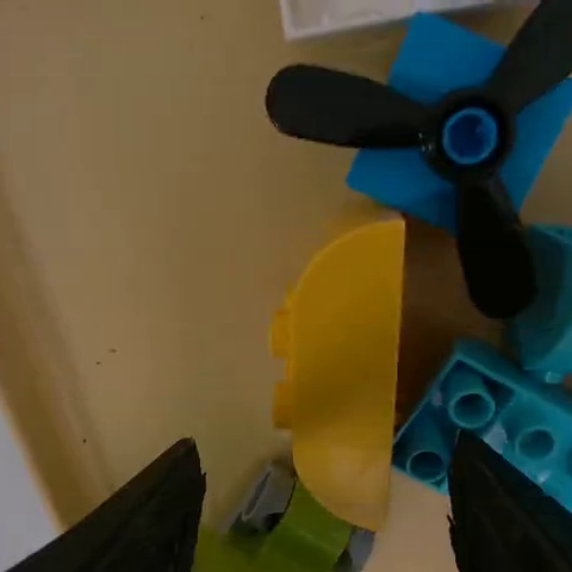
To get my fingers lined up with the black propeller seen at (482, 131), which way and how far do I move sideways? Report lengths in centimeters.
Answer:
Just about 2.6 cm right.
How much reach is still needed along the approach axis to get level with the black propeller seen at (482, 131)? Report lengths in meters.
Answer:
Close to 0.011 m.
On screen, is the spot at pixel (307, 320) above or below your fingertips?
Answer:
The spot at pixel (307, 320) appears above the fingertips in the photo.
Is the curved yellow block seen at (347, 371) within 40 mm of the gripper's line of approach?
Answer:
Yes.
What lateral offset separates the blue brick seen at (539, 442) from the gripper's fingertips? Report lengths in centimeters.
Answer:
4.7 cm right.
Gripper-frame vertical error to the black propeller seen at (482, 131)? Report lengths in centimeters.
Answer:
You'd move 6.2 cm up.
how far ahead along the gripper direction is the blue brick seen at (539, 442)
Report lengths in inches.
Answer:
The blue brick seen at (539, 442): 0.3 in.
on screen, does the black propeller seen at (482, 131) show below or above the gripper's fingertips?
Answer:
In the shot, the black propeller seen at (482, 131) is above the gripper's fingertips.
